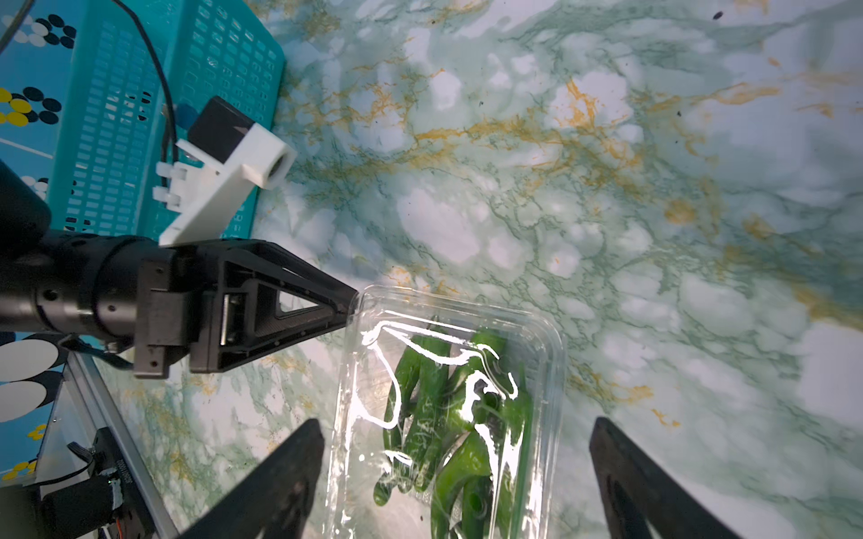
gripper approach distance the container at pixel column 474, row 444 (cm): 6
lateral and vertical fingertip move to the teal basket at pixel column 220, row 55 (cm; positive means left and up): [21, 13]
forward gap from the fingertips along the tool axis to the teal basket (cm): 26
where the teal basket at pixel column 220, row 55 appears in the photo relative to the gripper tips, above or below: above
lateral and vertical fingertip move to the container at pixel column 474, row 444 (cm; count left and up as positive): [-2, -10]
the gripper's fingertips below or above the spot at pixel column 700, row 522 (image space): above
